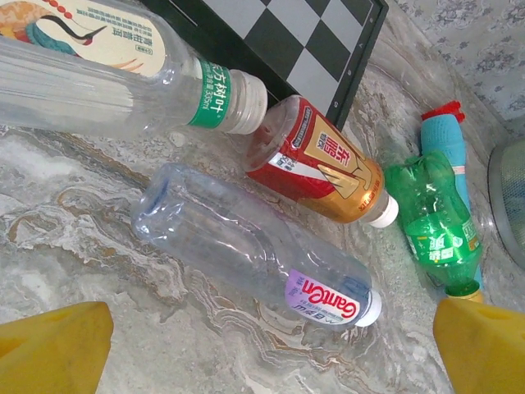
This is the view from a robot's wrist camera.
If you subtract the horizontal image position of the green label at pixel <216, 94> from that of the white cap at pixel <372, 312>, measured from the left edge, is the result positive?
yes
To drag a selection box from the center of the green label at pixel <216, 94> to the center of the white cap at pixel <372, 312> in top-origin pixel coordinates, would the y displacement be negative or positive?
positive
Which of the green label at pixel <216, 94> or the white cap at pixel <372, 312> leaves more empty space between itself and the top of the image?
the white cap
